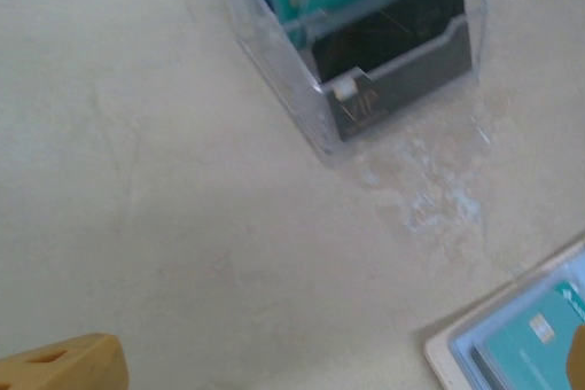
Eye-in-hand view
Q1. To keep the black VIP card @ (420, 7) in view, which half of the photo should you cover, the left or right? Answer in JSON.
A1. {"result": "left"}

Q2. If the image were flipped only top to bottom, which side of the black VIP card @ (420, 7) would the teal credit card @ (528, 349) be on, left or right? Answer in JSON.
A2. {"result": "right"}

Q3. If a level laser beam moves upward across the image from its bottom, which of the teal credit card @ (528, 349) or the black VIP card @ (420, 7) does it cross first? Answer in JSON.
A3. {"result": "the teal credit card"}

